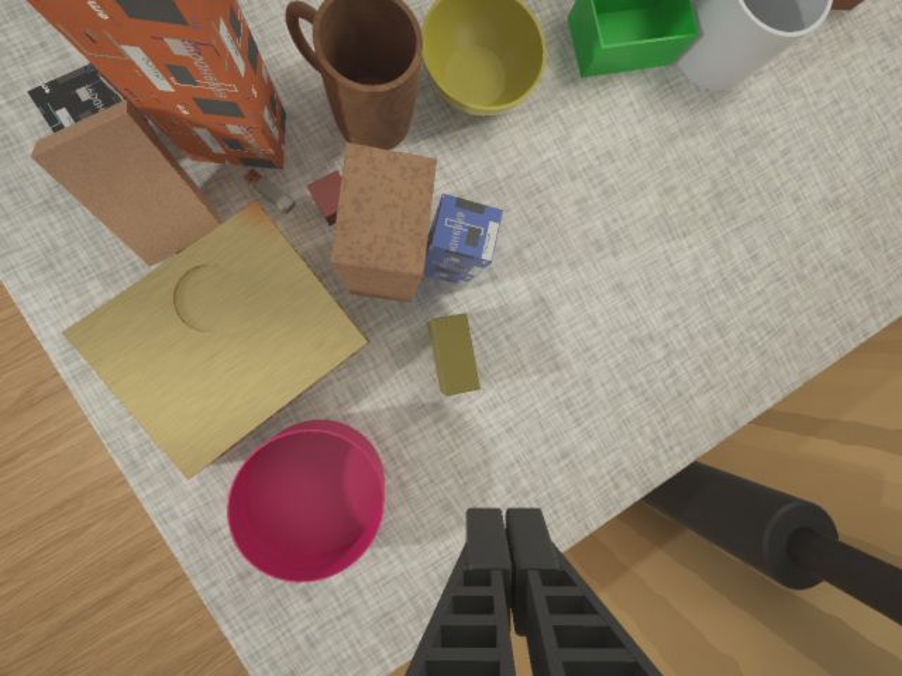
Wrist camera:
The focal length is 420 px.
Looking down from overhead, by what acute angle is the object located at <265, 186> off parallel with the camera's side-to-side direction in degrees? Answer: 38
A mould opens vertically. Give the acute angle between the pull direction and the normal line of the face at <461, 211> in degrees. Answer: 0
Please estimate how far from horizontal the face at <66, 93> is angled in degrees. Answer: 0
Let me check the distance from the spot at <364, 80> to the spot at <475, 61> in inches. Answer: 4
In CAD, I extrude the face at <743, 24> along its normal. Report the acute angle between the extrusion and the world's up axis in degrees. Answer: 90
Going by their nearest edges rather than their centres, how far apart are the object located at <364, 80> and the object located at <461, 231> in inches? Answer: 3
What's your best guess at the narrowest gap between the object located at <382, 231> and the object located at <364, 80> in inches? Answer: 2
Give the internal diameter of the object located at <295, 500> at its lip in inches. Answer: 5
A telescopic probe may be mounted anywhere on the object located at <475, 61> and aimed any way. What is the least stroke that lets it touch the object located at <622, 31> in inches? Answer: 2
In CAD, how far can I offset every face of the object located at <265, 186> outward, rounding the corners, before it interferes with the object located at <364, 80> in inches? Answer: 3
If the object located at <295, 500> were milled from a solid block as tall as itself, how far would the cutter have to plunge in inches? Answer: 2
